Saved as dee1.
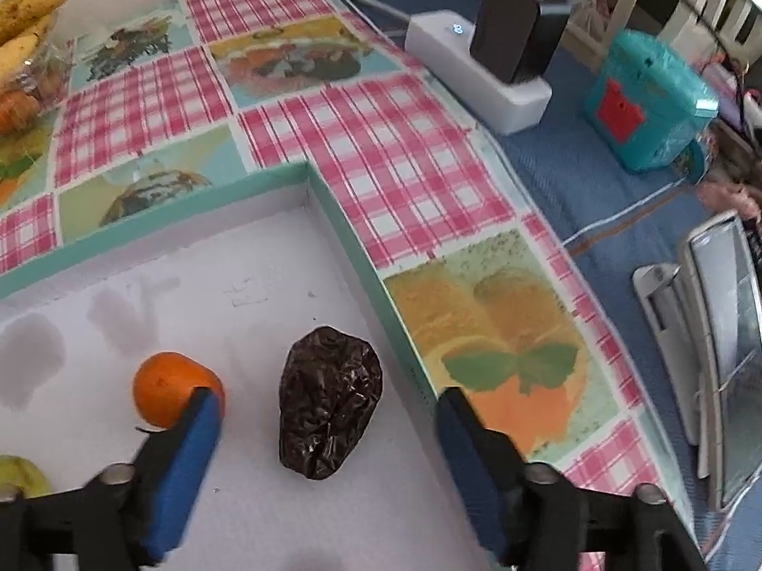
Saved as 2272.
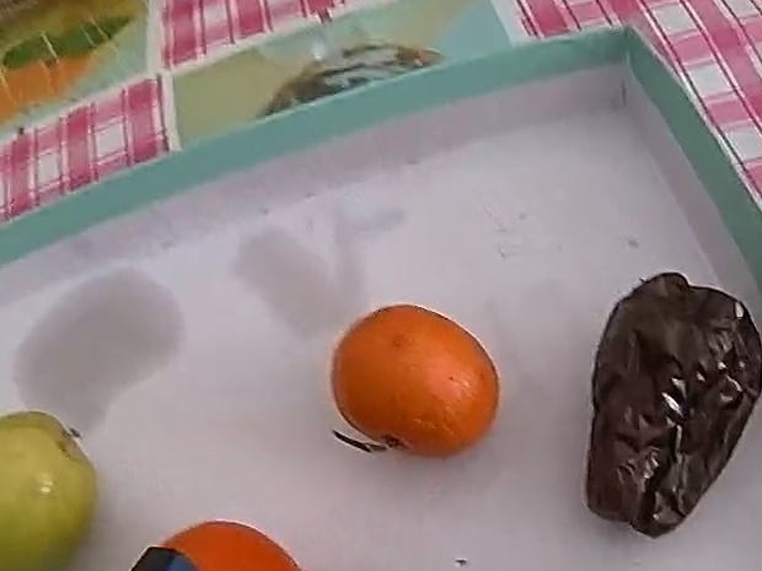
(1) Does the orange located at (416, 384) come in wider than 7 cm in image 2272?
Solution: no
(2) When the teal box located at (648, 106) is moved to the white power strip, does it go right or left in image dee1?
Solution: left
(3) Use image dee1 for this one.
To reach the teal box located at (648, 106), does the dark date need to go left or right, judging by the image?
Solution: right
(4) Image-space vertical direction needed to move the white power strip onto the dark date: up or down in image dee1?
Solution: down
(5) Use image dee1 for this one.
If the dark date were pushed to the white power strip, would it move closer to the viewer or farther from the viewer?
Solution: farther
